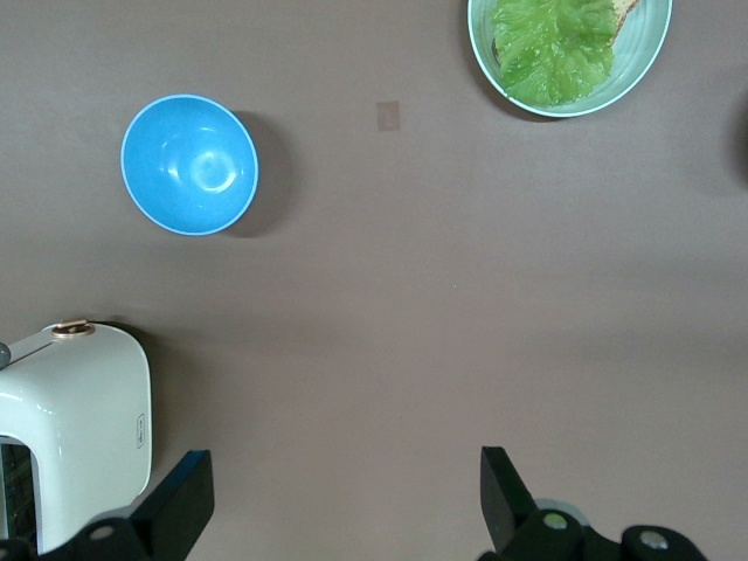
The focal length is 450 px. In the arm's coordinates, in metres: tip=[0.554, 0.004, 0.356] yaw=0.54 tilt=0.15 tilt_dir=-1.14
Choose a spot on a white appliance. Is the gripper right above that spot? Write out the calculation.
White appliance: at (76, 379)
Spot straight below the gripper: (373, 265)
Offset right in the picture ≈ -0.280 m
Offset up in the picture ≈ -0.083 m
Picture right, in the arm's axes = (cos(yaw), sin(yaw)) = (cos(0.54), sin(0.54)) = (0.858, 0.514)
Picture up, in the arm's axes = (-sin(yaw), cos(yaw)) = (-0.514, 0.858)
Move = offset right × picture right + offset up × picture up = -0.280 × (0.858, 0.514) + (-0.083) × (-0.514, 0.858) = (-0.198, -0.215) m
Goal = tip + move = (0.554, 0.004) + (-0.198, -0.215) = (0.356, -0.211) m
Distance to move = √((-0.198)² + (-0.215)²) = 0.292 m
Lined up (within 0.02 m)? 0.292 ≥ 0.02, so no
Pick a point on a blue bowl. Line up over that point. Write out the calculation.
Blue bowl: at (191, 170)
Spot straight below the gripper: (373, 265)
Offset right in the picture ≈ -0.196 m
Offset up in the picture ≈ 0.109 m
Picture right, in the arm's axes = (cos(yaw), sin(yaw)) = (cos(0.54), sin(0.54)) = (0.858, 0.514)
Picture up, in the arm's axes = (-sin(yaw), cos(yaw)) = (-0.514, 0.858)
Move = offset right × picture right + offset up × picture up = -0.196 × (0.858, 0.514) + 0.109 × (-0.514, 0.858) = (-0.224, -0.007) m
Goal = tip + move = (0.554, 0.004) + (-0.224, -0.007) = (0.330, -0.003) m
Distance to move = √((-0.224)² + (-0.007)²) = 0.224 m
Lined up already (within 0.02 m)? 0.224 ≥ 0.02, so no
